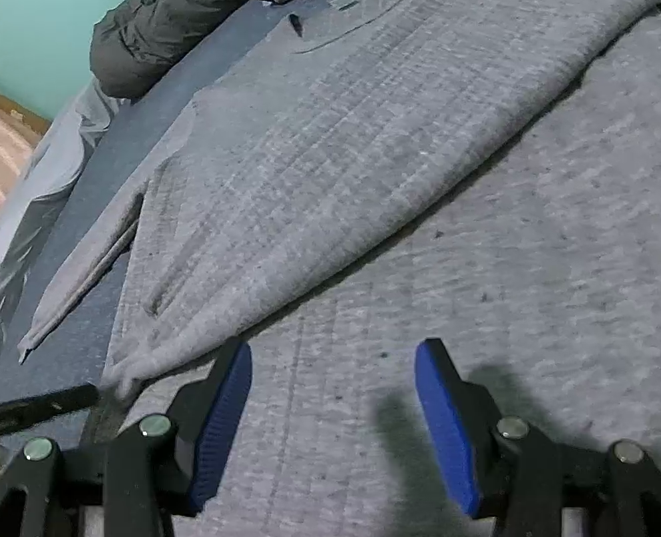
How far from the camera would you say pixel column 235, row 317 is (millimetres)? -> 231 mm
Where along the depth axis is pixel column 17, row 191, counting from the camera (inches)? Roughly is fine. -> 46 in
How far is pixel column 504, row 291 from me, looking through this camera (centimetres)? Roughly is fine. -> 14 cm
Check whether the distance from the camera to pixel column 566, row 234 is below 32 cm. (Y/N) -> Y
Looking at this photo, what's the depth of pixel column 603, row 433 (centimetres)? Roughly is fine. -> 9 cm
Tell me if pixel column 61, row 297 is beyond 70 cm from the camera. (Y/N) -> N
